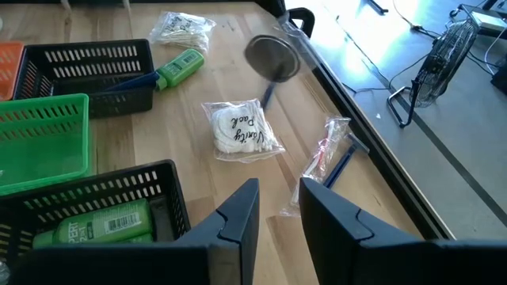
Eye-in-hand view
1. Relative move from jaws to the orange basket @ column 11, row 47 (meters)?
left: 0.335 m, up: 0.054 m and forward: 0.257 m
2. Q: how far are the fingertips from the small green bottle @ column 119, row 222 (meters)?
0.210 m
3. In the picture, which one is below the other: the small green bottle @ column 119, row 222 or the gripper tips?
the small green bottle @ column 119, row 222
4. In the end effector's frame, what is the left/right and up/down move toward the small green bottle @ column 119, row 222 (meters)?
left: 0.147 m and down: 0.105 m
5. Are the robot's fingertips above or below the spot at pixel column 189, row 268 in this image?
above
